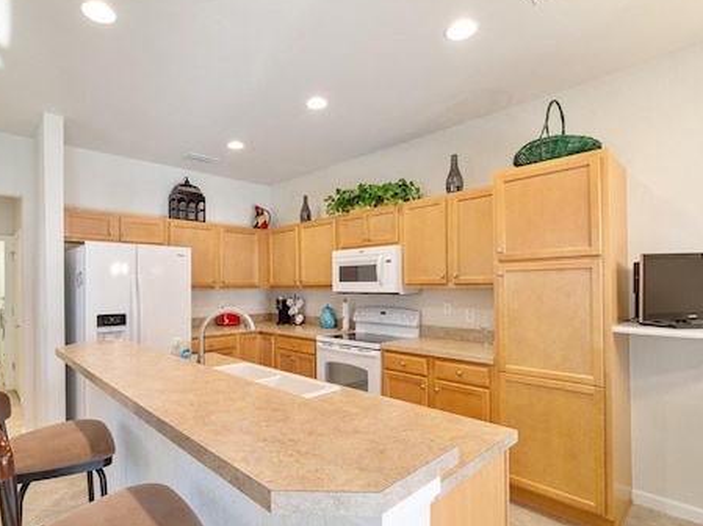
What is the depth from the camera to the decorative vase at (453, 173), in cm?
325.2
